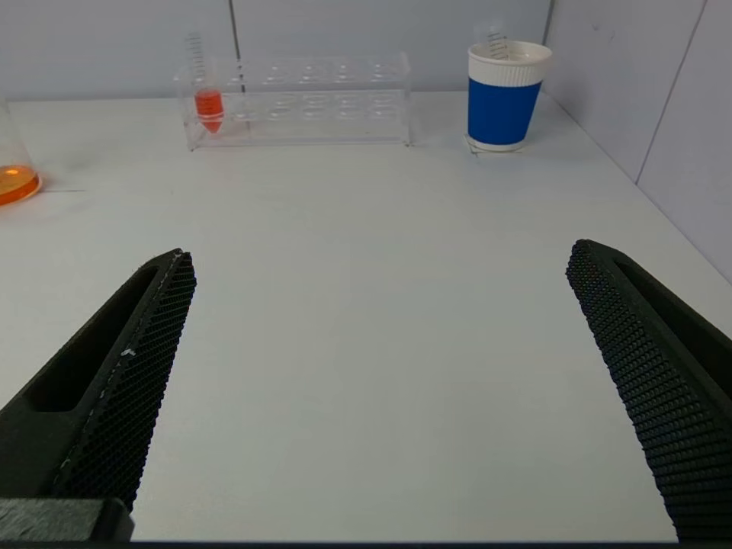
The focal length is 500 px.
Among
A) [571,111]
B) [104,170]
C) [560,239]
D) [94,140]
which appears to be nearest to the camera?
[560,239]

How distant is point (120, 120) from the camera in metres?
0.600

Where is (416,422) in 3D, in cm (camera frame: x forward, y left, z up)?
(25.8, -2.6, -7.6)

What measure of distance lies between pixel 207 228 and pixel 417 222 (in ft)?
0.566

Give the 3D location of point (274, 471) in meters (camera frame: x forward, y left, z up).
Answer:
(0.234, 0.044, -0.094)

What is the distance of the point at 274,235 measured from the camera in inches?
15.56

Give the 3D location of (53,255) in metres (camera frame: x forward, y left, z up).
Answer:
(0.374, 0.244, 0.015)

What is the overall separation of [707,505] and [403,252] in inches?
12.03

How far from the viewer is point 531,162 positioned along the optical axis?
49.9cm

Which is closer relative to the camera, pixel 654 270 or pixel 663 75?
pixel 654 270

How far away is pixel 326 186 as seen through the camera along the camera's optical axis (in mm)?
460

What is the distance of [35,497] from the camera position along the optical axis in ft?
0.200

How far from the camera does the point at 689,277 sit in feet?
1.169

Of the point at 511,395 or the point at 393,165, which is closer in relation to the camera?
the point at 511,395

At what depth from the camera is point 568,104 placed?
0.600m

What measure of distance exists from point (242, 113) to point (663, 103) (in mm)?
409

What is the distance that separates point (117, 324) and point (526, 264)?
318 mm

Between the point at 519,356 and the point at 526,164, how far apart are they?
263mm

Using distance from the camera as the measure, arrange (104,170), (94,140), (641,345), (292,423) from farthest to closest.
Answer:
(94,140)
(104,170)
(292,423)
(641,345)

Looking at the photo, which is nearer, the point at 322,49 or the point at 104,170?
the point at 104,170

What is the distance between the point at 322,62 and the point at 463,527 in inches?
23.18

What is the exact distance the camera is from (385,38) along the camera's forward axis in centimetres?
64.3

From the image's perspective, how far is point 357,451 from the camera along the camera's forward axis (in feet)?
0.798
